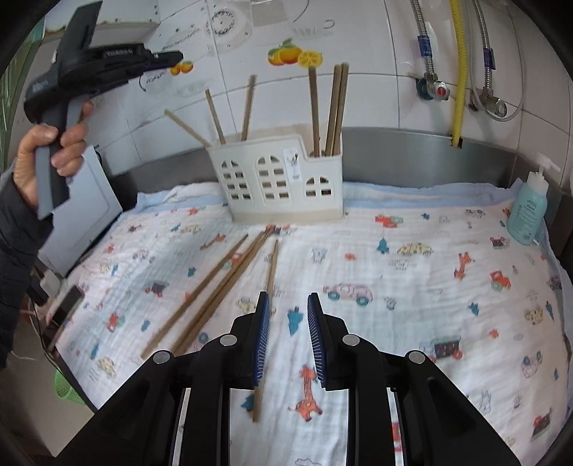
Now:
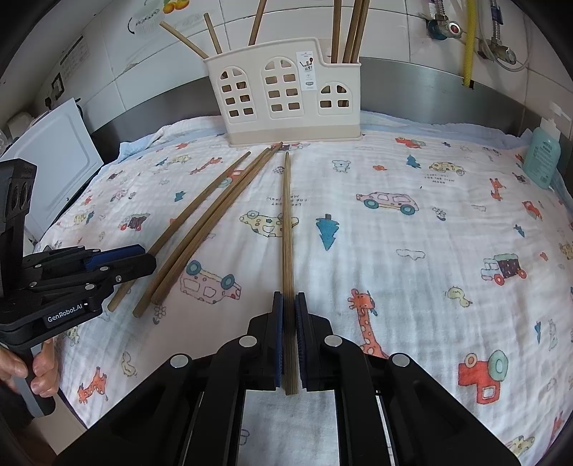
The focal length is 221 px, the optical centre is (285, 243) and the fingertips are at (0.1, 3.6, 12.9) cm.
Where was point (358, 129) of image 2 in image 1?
[341, 212]
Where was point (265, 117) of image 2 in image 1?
[260, 202]
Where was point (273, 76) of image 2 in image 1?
[265, 170]
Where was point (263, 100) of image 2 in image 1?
[258, 189]
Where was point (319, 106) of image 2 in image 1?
[305, 195]
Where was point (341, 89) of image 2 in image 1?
[323, 180]
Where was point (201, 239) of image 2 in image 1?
[208, 316]
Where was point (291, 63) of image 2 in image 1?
[279, 159]
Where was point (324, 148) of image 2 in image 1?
[308, 235]
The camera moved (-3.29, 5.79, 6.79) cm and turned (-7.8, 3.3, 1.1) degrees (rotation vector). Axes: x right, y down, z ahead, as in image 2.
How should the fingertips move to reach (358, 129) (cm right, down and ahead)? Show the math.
Match in image 1: (341, 212)
Lens distortion: too large to triangulate
Estimated depth ≈ 25.3 cm
Right of the camera ≈ 9.7 cm
Down from the camera ≈ -15.1 cm
Offset = (right, down, depth) − fingertips = (9.7, -15.1, 25.3) − (0.1, 3.6, 12.9) = (9.6, -18.7, 12.4) cm
Between the fingers? no
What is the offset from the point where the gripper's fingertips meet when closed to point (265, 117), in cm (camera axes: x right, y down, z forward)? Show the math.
Match in image 1: (260, 202)
Lens distortion: too large to triangulate
Estimated depth ≈ 25.1 cm
Right of the camera ≈ -2.6 cm
Down from the camera ≈ -16.4 cm
Offset = (right, down, depth) − fingertips = (-2.6, -16.4, 25.1) − (0.1, 3.6, 12.9) = (-2.7, -20.0, 12.2) cm
Between the fingers? no
